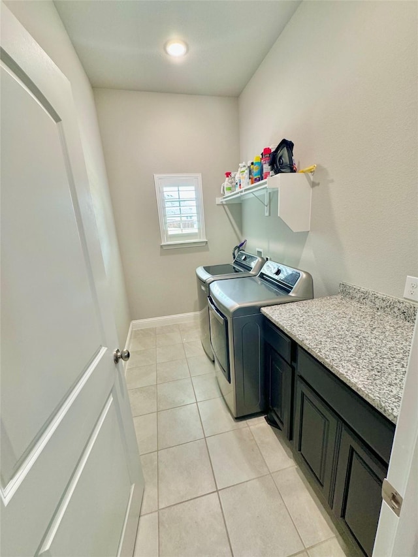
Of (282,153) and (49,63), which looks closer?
(49,63)

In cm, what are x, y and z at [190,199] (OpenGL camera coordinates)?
(-24, 103, -283)

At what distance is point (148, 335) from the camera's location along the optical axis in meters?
2.94

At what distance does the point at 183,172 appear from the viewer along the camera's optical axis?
8.96 feet

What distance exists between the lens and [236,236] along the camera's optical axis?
3090mm

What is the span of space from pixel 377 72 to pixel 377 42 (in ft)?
0.44

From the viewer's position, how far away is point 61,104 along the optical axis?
74 cm

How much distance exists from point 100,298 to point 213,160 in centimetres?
252

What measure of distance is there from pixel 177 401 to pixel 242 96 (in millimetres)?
3313

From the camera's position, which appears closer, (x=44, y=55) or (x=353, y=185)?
(x=44, y=55)

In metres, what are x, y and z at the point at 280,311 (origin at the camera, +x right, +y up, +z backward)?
(0.42, -0.20, -1.29)

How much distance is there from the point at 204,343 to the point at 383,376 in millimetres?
1824

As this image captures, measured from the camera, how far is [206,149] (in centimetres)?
274

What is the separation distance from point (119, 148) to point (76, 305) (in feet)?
8.14

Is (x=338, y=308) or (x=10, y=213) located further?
(x=338, y=308)

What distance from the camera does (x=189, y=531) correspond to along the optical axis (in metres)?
1.06

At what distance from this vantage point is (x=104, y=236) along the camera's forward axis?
2076 millimetres

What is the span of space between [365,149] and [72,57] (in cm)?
227

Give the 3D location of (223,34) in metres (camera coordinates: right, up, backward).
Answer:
(0.12, 1.93, -1.73)

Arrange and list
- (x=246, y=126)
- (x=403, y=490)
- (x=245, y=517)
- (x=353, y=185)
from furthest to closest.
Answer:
(x=246, y=126), (x=353, y=185), (x=245, y=517), (x=403, y=490)

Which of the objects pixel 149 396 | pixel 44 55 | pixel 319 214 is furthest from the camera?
pixel 149 396

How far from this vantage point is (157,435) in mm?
1563

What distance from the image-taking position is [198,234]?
297 cm
